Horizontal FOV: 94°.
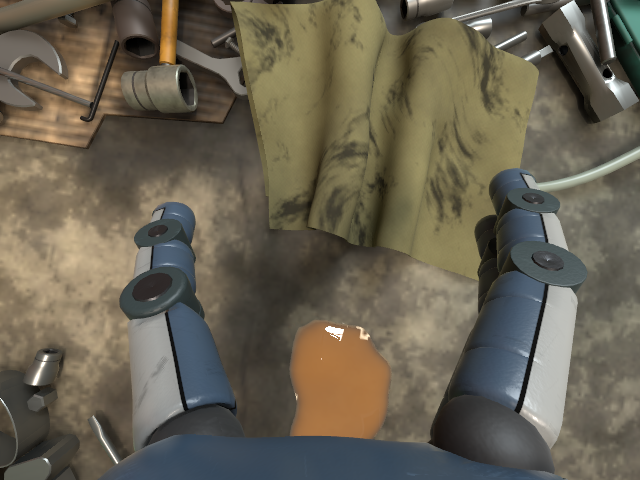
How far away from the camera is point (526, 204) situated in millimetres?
85

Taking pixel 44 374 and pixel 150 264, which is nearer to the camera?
pixel 150 264

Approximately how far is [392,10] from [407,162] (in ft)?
0.450

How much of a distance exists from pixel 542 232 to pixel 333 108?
0.537ft

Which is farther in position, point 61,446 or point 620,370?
point 620,370

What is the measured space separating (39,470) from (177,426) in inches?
9.72

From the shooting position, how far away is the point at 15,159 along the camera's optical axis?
0.745 ft

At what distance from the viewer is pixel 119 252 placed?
0.748 feet

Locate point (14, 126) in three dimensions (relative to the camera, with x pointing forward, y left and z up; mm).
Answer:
(224, 230, 85)

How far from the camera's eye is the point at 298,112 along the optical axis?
228mm

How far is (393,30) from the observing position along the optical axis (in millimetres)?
240

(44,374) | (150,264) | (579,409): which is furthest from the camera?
(579,409)

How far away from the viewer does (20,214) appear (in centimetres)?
22.6

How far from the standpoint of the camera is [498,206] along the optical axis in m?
0.096

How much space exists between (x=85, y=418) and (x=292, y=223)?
0.214 meters

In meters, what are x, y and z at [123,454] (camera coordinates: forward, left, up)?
(0.225, 0.148, -0.162)

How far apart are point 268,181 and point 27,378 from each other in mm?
217

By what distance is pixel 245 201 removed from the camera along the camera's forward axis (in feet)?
0.762

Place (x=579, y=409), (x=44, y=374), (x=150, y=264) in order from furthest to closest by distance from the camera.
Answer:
(x=579, y=409)
(x=44, y=374)
(x=150, y=264)

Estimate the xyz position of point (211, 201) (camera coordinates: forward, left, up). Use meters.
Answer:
(0.231, 0.084, 0.030)

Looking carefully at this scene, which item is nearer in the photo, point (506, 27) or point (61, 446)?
point (61, 446)

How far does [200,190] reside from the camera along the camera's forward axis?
0.231 m

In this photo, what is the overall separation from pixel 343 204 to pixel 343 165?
0.025 meters
